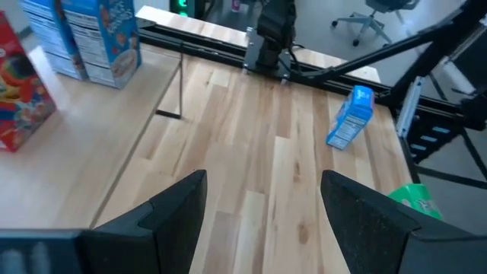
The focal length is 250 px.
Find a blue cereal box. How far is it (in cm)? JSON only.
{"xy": [354, 115], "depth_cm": 47.9}
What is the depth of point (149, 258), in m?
0.056
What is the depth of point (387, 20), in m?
3.276
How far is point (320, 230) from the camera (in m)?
0.429
